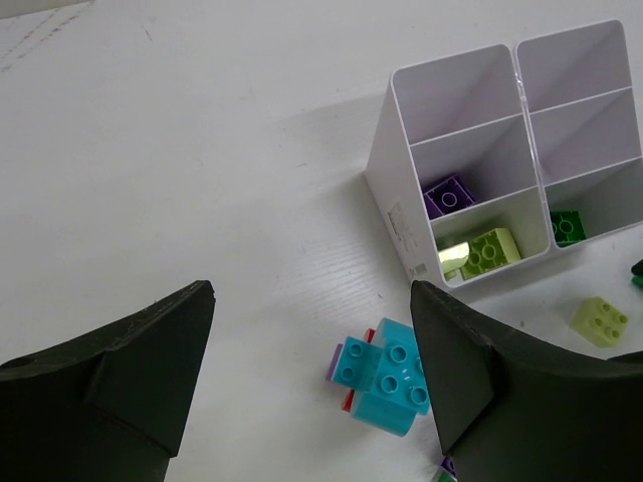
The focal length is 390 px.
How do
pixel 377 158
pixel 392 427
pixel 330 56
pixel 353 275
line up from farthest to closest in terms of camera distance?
1. pixel 330 56
2. pixel 353 275
3. pixel 377 158
4. pixel 392 427

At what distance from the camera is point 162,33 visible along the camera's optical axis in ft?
1.40

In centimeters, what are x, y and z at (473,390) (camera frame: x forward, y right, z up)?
(8.7, 3.3, -3.2)

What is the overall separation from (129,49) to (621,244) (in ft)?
1.79

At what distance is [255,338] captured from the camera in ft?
1.10

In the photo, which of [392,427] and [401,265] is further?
[401,265]

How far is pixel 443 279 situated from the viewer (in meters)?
0.29

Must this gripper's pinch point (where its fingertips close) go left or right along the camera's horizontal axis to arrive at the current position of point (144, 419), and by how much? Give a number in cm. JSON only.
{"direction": "left", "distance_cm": 3.8}

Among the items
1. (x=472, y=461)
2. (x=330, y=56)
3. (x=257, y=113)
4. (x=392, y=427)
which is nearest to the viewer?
(x=472, y=461)

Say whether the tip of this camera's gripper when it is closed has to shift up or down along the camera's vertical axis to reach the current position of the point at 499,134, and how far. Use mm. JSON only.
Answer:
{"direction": "up", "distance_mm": 104}

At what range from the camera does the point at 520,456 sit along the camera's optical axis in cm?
7.0

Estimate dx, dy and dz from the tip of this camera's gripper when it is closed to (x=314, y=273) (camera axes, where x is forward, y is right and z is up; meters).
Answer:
(0.205, -0.003, -0.008)

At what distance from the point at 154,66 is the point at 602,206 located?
46.2 cm

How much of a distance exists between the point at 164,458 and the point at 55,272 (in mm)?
303

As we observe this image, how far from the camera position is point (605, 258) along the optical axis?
37.8 centimetres

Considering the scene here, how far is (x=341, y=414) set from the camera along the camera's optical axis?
12.60 inches

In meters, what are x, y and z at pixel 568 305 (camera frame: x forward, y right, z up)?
(0.361, 0.226, -0.055)

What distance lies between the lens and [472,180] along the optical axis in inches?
14.24

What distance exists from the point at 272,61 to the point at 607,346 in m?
0.43

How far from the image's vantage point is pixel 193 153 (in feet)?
1.26

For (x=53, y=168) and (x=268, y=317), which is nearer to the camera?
(x=268, y=317)

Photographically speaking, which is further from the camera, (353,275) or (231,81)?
(231,81)

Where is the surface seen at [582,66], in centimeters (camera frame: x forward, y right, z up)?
(32.8, 21.8, 15.2)

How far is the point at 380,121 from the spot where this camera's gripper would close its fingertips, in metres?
0.20

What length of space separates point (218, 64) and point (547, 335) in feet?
1.39

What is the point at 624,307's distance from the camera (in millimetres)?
364

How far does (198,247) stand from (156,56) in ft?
0.73
